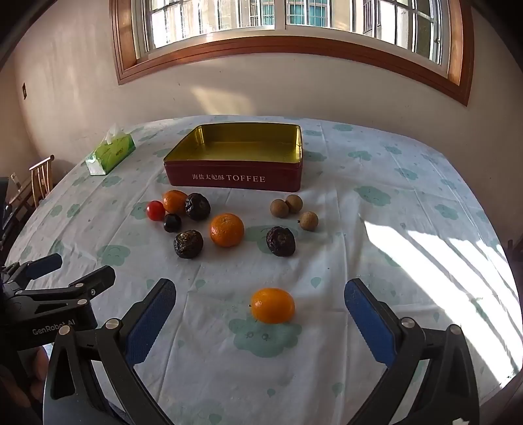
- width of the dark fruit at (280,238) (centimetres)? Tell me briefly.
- Roughly 3.3cm.
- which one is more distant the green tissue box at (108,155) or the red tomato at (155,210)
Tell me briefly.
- Probably the green tissue box.
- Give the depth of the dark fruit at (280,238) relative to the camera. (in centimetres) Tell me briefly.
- The dark fruit at (280,238) sits about 22.6cm away.
